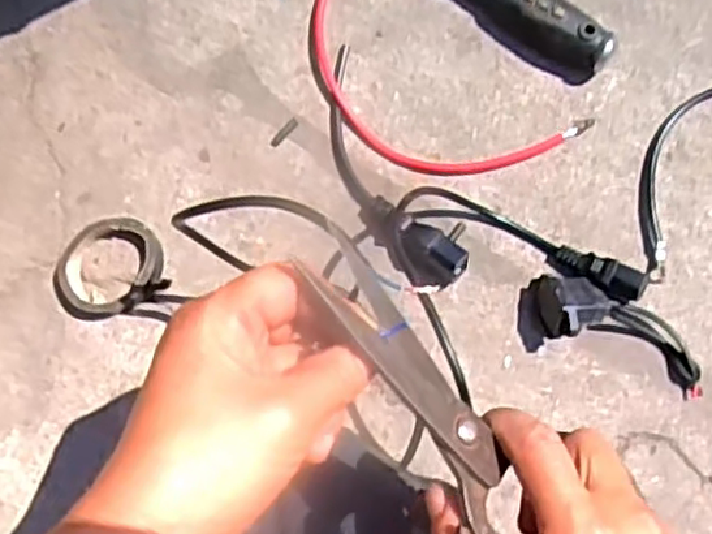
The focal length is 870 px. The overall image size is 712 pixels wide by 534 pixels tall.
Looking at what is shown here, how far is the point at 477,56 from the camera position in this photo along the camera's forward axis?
0.55 m

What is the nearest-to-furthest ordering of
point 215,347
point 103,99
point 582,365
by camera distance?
point 215,347
point 582,365
point 103,99

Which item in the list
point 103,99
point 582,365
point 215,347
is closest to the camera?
point 215,347

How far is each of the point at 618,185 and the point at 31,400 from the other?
0.38m

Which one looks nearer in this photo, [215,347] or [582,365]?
[215,347]

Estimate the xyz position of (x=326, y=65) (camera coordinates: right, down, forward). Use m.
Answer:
(-0.019, -0.127, 0.551)

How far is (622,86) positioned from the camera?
0.54 metres

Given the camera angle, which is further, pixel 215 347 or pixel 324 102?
pixel 324 102

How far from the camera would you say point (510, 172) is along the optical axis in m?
0.53

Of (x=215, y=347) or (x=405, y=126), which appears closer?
(x=215, y=347)

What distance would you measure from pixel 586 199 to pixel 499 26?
4.77 inches

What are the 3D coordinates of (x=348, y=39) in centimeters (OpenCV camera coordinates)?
(-0.5, -14.5, 55.3)

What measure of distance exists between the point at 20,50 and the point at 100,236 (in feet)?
0.45

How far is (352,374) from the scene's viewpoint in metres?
0.32

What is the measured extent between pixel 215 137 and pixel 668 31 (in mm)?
294

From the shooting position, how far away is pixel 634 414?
0.50 metres

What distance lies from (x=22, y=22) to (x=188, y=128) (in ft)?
0.44

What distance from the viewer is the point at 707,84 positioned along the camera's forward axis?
1.739 ft

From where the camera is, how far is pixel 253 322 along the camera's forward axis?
1.029ft

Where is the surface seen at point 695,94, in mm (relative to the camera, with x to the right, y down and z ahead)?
(211, -107, 530)

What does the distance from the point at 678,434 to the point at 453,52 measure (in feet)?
0.89

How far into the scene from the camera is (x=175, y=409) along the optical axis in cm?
29.0

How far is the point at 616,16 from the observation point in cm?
54.3
